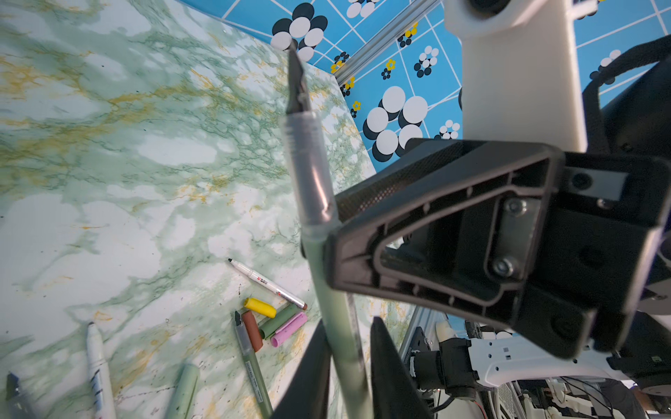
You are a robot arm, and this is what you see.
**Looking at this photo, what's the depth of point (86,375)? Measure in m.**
The depth is 0.176 m.

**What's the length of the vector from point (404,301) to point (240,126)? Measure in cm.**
They're about 39.0 cm apart.

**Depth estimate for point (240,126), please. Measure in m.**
I'd estimate 0.382 m.

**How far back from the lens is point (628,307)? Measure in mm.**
72 mm from the camera.

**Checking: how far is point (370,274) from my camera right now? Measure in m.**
Point (370,274) sits about 0.066 m away.

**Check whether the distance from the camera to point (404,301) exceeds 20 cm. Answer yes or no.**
No.

